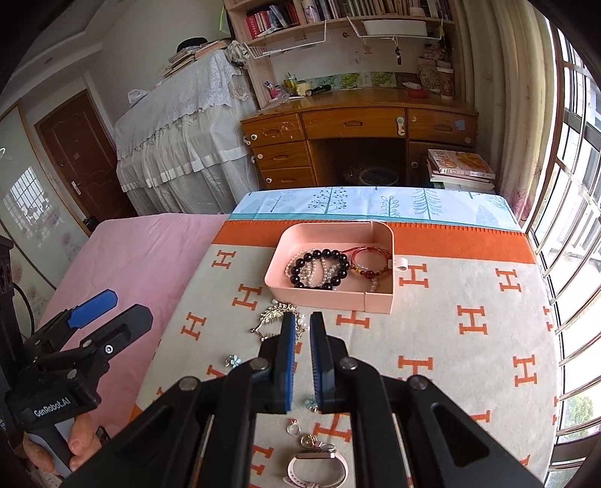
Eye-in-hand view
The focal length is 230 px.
I'd like to know how much farther the spot at pixel (478,152) is than the H-patterned blanket at (470,338) from where the camera is.

49.0 centimeters.

I'd like to know how much farther the spot at pixel (139,145) is than the spot at pixel (288,128) from where the camera is.

31.6 centimeters.

I'd like to know how much farther the spot at pixel (172,116) is than the spot at pixel (146,273) from where the camera is.

42.4 centimeters.

Along the viewing direction, how far away is the spot at pixel (181,292)?

58.9 centimeters.

What's the range from the camera to the spot at pixel (112,315)?

59.5 centimeters.

Roughly how far is the H-patterned blanket at (470,338) from the spot at pixel (146,273) in the actual scene?

90.1 centimeters.

Report the point-to-point distance between the spot at pixel (181,292) and the spot at pixel (139,145).

155.3 centimeters.

